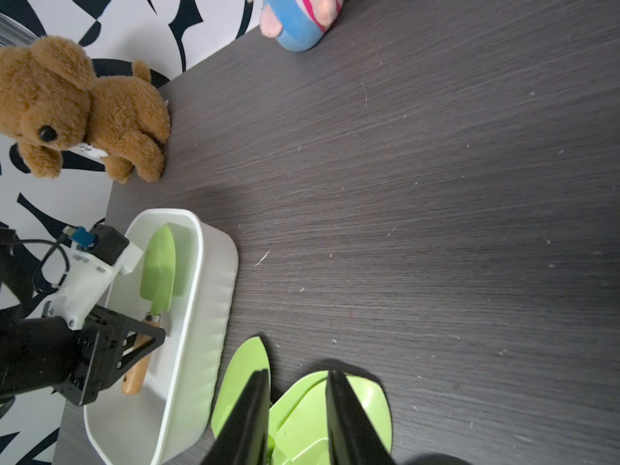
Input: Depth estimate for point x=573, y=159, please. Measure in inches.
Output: 6.8 inches.
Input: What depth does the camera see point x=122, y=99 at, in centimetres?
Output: 40.9 centimetres.
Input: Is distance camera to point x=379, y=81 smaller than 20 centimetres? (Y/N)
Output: N.
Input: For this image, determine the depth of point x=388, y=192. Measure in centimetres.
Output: 23.1 centimetres.
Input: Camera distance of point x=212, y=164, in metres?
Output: 0.375 metres.
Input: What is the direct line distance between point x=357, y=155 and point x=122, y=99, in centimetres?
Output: 39.9 centimetres.
